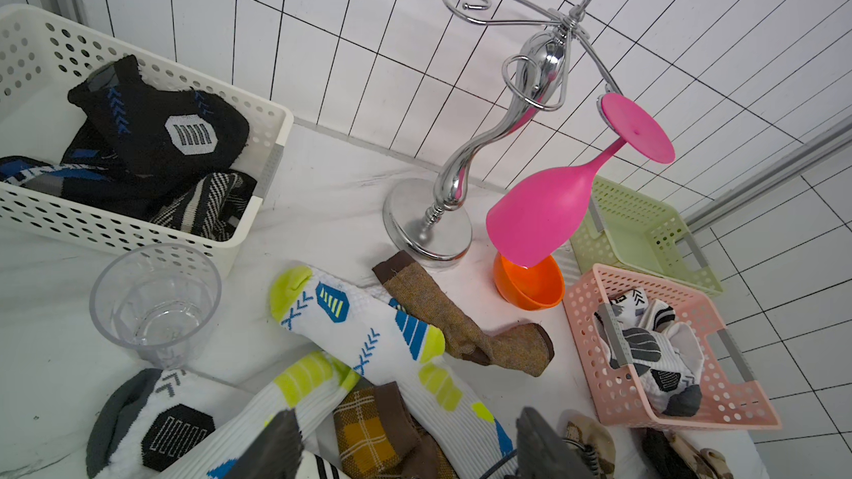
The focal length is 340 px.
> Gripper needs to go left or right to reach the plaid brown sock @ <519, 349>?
I'd say right.
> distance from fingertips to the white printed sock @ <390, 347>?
roughly 12 inches
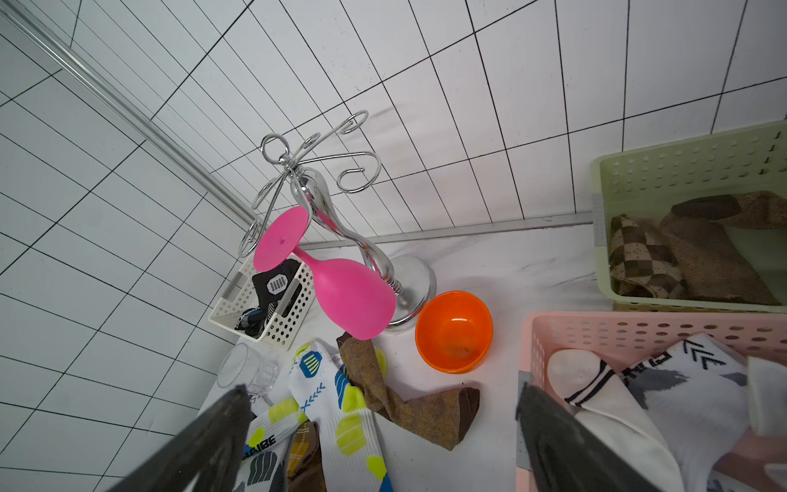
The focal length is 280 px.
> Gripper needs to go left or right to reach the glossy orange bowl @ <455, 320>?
I'd say right.
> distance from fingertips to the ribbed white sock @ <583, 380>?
roughly 13 inches
